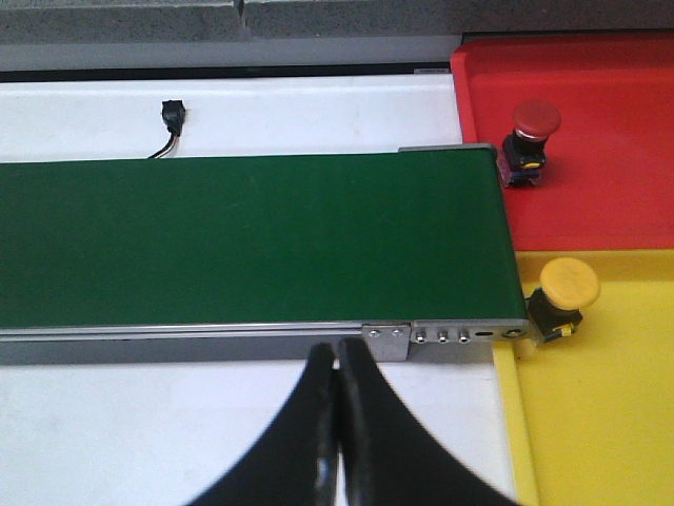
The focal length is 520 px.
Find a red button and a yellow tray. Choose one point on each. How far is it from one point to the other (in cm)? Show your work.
Red button: at (534, 118), depth ≈ 42.2 cm
Yellow tray: at (611, 422), depth ≈ 36.5 cm
Offset in the image plane ≈ 22.7 cm
Depth offset = 42.2 - 36.5 = 5.7 cm
Straight-line distance = √(offset in the image plane² + depth offset²) = √(22.7² + 5.7²) = 23.4 cm
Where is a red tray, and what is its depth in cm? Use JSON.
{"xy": [600, 179], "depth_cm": 48.1}
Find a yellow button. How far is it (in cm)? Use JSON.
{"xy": [568, 284], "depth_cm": 34.3}
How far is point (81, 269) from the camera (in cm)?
37.7
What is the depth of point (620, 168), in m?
0.486
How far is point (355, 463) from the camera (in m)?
0.075
